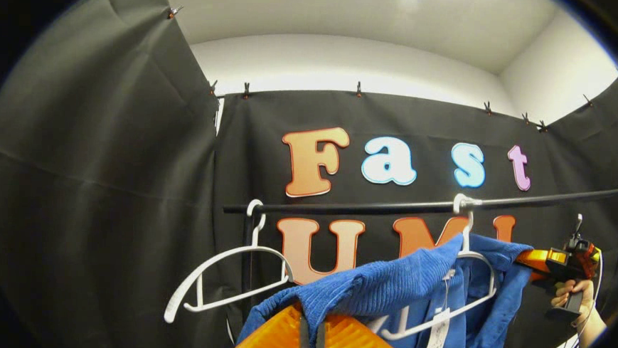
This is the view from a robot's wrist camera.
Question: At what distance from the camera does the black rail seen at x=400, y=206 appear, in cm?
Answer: 29.7

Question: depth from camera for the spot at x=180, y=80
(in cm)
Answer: 62.2

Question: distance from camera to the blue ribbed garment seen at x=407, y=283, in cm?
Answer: 13.1

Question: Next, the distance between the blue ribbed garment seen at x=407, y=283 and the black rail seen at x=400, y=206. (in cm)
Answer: 18.0

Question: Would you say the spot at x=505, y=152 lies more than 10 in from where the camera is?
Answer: Yes

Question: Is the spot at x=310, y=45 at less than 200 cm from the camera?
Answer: Yes

